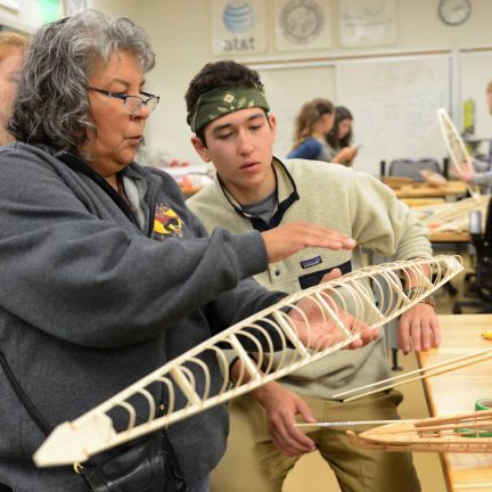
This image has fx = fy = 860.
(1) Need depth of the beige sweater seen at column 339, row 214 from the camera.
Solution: The depth is 2278 millimetres.
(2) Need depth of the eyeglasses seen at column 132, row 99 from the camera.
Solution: The depth is 1578 millimetres.
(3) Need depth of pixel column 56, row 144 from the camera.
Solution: The depth is 1560 millimetres.
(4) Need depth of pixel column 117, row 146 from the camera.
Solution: The depth is 1593 millimetres.
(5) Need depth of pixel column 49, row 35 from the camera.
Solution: The depth is 1551 millimetres.
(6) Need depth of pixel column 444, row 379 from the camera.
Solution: The depth is 1838 millimetres.
